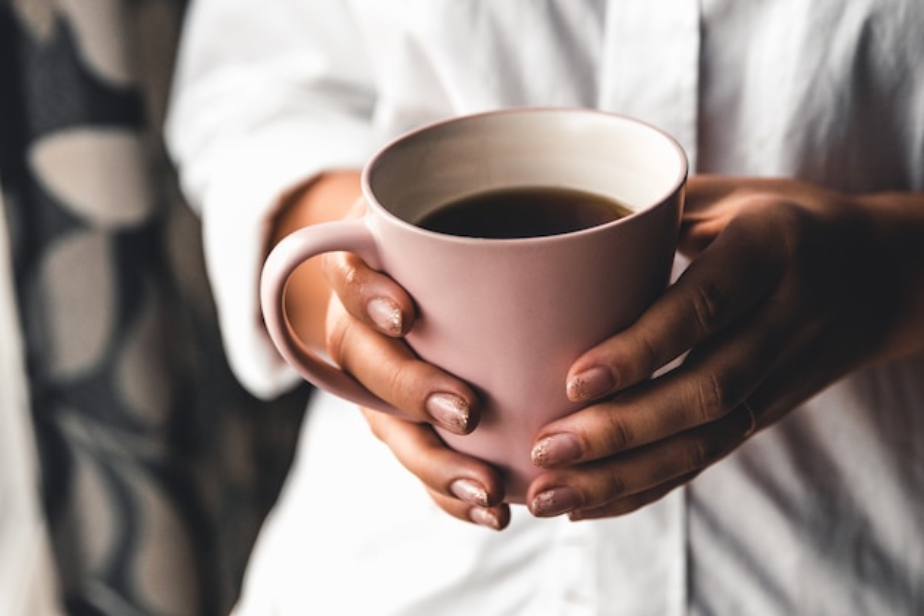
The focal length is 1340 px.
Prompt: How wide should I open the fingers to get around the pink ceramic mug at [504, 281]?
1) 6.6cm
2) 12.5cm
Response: 2

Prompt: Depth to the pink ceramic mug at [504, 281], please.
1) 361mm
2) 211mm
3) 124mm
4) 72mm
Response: 1

